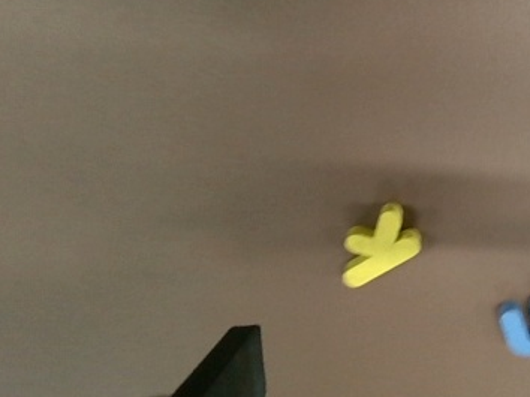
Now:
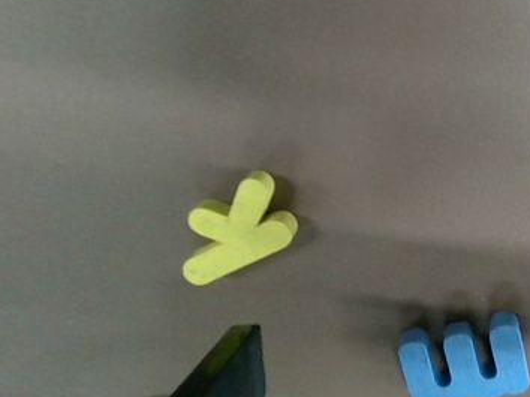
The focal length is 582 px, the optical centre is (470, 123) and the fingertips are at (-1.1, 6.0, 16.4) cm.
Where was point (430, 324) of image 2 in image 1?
[520, 298]
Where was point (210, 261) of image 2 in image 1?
[363, 269]
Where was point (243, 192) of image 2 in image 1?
[382, 220]
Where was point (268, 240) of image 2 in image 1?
[403, 251]
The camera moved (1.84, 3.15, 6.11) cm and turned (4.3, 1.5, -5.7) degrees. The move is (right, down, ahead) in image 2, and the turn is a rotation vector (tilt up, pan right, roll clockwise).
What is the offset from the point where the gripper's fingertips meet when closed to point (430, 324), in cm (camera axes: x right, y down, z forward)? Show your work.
Match in image 1: (520, 298)
Lens distortion: small
With the camera's turn undone = (520, 298) rotated by (-4.3, -1.5, 5.7) degrees = (486, 350)
Disparity in x = 486 - 430 = 56 px
Pixels from centre = 486 - 470 = 16 px
Depth = (focal length * move right - pixels from centre * move ahead) / disparity = (582 * 1.84 - 16 * 6.11) / 56 = (1070.88 - 97.76) / 56 = 973.12 / 56 = 17.4 cm
Right of the camera = (x - centre x) * depth / focal length = (430 - 470) * 17.4 / 582 = -1.2 cm
Down from the camera = (y - centre y) * depth / focal length = (324 - 123) * 17.4 / 582 = 6.0 cm
From the fingertips = (right, down, depth) - fingertips = (-1.2, 6.0, 17.4) - (-1.1, 6.0, 16.4) = (-0.1, 0.0, 1.0) cm
Between the fingers? maybe
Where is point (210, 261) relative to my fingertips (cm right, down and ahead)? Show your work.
Match in image 1: (363, 269)
Lens distortion: small
With the camera's turn undone = (363, 269) rotated by (-4.3, -1.5, 5.7) degrees = (328, 305)
Disparity in x = 328 - 210 = 118 px
Pixels from centre = 328 - 470 = -142 px
Depth = (focal length * move right - pixels from centre * move ahead) / disparity = (582 * 1.84 - (-142) * 6.11) / 118 = (1070.88 - (-867.62)) / 118 = 1938.5 / 118 = 16.4 cm
Right of the camera = (x - centre x) * depth / focal length = (210 - 470) * 16.4 / 582 = -7.3 cm
Down from the camera = (y - centre y) * depth / focal length = (261 - 123) * 16.4 / 582 = 3.9 cm
From the fingertips = (right, down, depth) - fingertips = (-7.3, 3.9, 16.4) - (-1.1, 6.0, 16.4) = (-6.2, -2.1, 0.0) cm
Between the fingers? no
